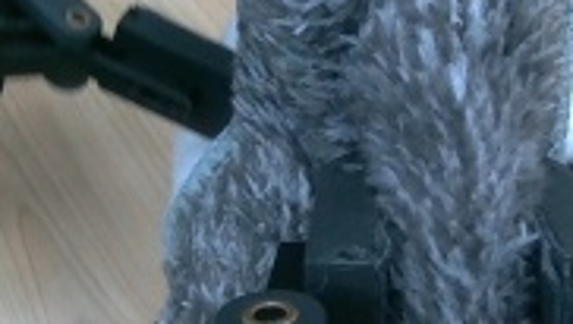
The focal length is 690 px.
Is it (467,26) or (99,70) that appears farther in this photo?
(99,70)

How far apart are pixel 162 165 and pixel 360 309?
22.0 cm

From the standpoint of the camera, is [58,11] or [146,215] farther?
[146,215]

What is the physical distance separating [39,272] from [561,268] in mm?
244

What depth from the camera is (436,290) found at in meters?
0.078

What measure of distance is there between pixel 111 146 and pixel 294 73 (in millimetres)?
217

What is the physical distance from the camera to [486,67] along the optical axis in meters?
0.079

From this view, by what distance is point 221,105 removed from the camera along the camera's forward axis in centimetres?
16.6

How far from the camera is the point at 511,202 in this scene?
0.078 m

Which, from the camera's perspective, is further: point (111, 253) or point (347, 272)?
point (111, 253)

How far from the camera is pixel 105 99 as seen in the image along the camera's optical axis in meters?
0.310

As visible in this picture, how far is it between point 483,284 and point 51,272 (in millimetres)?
232

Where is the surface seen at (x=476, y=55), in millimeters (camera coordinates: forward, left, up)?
(79, -23, 13)

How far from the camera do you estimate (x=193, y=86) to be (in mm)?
165

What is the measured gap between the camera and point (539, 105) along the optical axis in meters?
0.081

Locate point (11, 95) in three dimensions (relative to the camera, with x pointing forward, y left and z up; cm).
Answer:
(32.5, 12.1, 2.9)

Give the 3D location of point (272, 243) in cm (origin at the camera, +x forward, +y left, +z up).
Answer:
(9.8, 0.2, -1.2)

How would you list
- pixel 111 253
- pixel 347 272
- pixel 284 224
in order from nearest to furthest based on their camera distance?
pixel 347 272 → pixel 284 224 → pixel 111 253

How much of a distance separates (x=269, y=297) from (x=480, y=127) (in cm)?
3.1

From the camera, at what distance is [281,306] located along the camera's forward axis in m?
0.072

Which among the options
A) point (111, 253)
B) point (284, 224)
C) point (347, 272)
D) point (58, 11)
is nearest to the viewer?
point (347, 272)

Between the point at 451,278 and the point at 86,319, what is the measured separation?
8.38 inches

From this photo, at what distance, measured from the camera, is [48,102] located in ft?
1.041
